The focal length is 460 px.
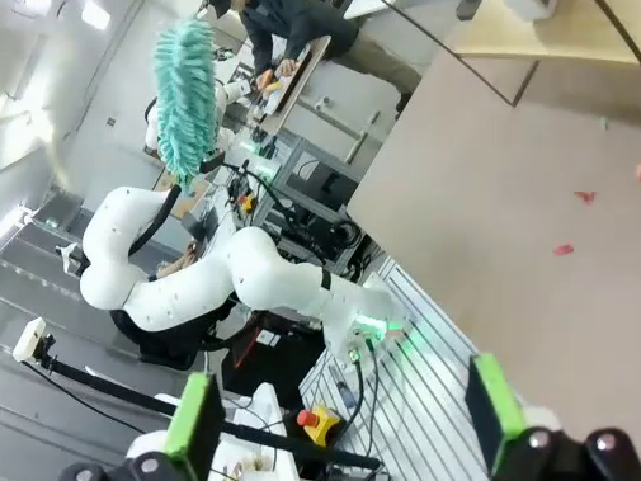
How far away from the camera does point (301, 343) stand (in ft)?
7.69

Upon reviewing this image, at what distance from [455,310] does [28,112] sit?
4.13 m

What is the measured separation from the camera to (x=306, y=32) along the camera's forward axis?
220.5cm

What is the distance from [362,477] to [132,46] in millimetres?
5982

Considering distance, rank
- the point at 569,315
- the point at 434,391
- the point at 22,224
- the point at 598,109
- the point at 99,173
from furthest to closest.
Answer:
the point at 99,173 → the point at 22,224 → the point at 434,391 → the point at 598,109 → the point at 569,315

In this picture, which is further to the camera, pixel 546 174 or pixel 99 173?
pixel 99 173

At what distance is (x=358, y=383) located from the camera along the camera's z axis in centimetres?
104.2

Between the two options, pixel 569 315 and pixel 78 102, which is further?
pixel 78 102

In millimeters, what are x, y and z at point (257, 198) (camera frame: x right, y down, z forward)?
(-338, -224, 2402)

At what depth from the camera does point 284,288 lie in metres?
0.94

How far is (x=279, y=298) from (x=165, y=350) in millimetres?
2120

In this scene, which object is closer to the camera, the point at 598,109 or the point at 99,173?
the point at 598,109

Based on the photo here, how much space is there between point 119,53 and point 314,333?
494.0 cm

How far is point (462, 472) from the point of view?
0.69 m

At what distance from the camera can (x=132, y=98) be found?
18.168 ft

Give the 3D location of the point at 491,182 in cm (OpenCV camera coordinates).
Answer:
(29.9, -10.1, 75.0)

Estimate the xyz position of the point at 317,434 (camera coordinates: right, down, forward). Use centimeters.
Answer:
(-0.1, 45.9, 100.8)

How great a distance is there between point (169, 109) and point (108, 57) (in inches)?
228.99

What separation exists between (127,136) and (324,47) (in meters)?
4.40

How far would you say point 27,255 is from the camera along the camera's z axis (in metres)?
4.32

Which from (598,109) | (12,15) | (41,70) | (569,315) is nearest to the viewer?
(569,315)

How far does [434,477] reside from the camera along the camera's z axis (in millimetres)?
740

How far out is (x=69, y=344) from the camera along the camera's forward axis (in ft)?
11.84
